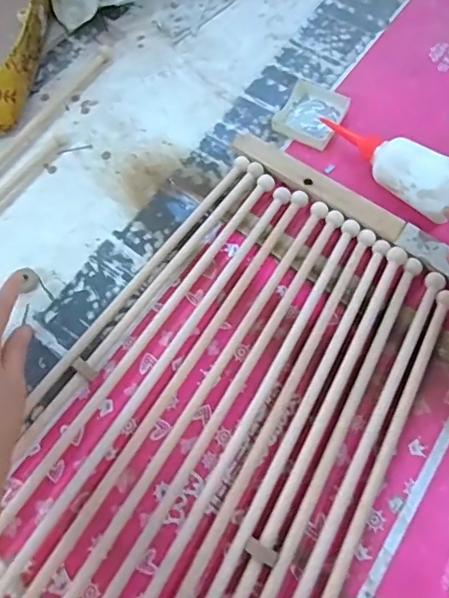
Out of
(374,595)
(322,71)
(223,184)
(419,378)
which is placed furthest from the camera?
(322,71)

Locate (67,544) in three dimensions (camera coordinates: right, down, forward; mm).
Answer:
(-129, 201, 430)

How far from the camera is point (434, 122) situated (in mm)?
585

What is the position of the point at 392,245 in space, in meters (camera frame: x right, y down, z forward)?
(0.173, -0.055, 0.494)

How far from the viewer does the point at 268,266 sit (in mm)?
508

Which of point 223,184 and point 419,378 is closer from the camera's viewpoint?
point 419,378

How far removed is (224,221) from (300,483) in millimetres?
268

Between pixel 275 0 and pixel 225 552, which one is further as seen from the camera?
pixel 275 0

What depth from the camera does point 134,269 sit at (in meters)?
0.517

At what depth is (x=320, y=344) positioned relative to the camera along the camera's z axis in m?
0.474

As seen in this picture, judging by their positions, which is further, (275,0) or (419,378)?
(275,0)

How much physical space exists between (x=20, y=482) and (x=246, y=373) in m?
0.217

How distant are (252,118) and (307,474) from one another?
402 mm

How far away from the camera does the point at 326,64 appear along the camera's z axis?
1.987 feet

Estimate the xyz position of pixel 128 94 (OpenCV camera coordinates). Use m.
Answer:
(-0.124, -0.263, 0.608)

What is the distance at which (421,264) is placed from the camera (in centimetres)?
48.1

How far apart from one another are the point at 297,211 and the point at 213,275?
0.377ft

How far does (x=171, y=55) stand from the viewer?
62.3 centimetres

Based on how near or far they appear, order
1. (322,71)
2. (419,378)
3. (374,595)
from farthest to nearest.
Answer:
(322,71) → (419,378) → (374,595)

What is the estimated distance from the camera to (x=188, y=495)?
0.438 metres

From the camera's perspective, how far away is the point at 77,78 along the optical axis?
0.618 metres

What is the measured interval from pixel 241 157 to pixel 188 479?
1.096 ft

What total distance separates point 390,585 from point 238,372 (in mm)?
207
